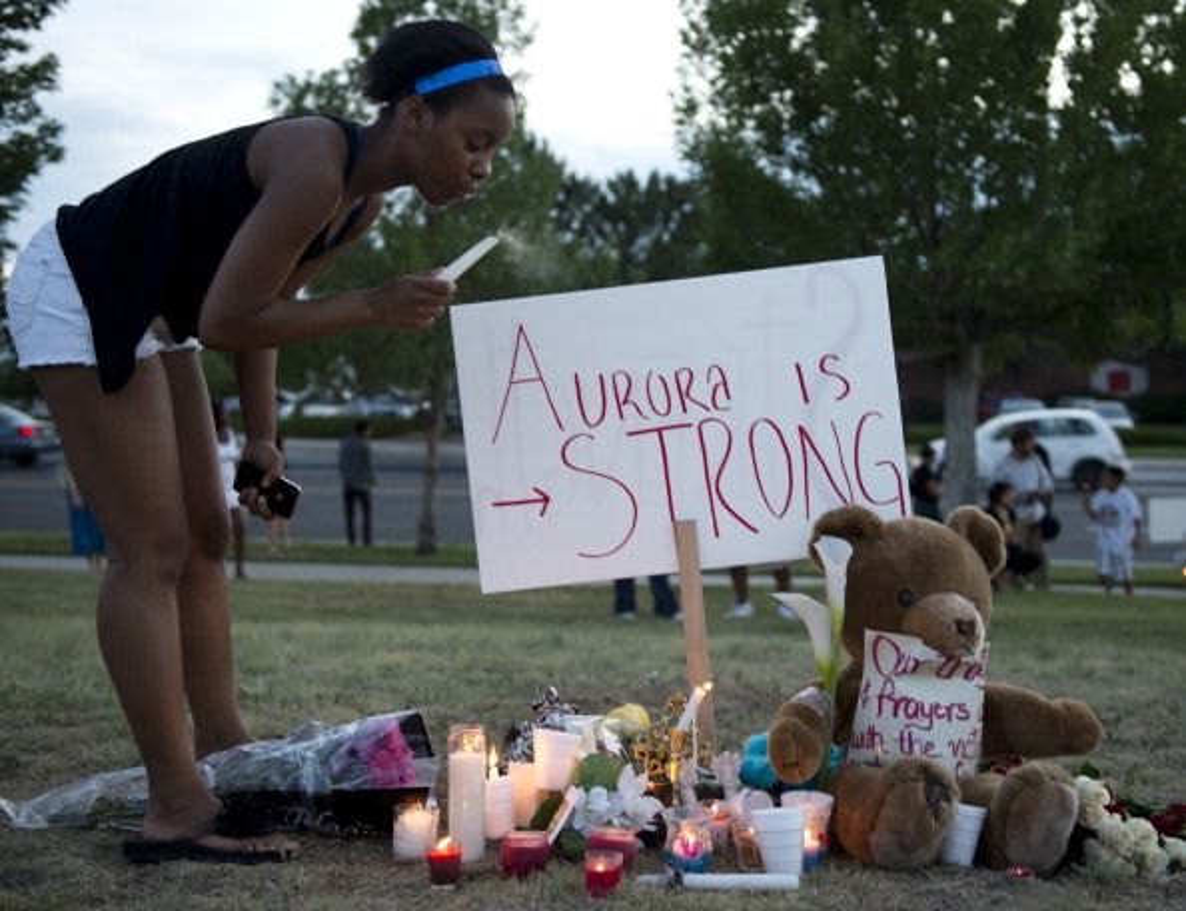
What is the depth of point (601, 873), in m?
2.840
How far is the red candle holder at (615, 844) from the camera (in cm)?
301.2
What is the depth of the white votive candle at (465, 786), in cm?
318.2
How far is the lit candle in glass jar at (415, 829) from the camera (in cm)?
318.2
